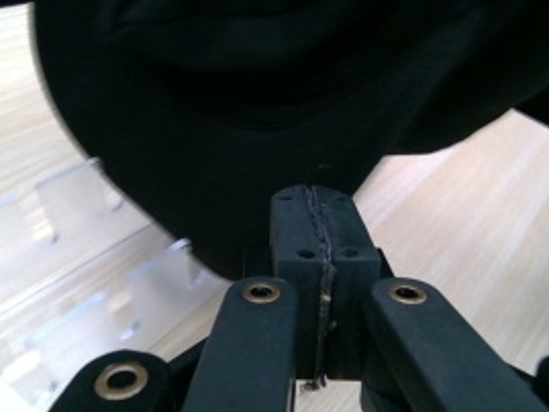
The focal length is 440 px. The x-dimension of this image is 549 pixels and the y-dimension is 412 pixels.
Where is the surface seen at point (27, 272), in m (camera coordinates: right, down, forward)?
(-0.132, 0.035, 0.235)

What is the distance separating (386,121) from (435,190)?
23.0 cm

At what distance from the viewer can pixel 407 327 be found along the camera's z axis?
6.4cm

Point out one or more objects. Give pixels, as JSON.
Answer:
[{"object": "hem", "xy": [247, 111]}]

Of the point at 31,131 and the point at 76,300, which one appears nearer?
the point at 76,300

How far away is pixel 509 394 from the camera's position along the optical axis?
0.167 ft

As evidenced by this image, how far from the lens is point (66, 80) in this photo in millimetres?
162

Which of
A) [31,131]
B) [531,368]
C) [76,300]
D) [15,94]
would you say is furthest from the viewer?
[15,94]

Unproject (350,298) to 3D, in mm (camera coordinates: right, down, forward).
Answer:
(14, 17, 83)

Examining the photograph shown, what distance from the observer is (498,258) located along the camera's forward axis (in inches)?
12.12

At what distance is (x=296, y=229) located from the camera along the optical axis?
9.3 cm

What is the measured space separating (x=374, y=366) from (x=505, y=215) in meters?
0.310

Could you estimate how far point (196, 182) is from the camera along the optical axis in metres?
0.175

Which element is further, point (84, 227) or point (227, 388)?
point (84, 227)

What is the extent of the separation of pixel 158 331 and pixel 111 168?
0.298 feet

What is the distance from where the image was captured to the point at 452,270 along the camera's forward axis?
0.294 m

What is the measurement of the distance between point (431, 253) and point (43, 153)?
27.5 cm

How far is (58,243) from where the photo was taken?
0.787ft
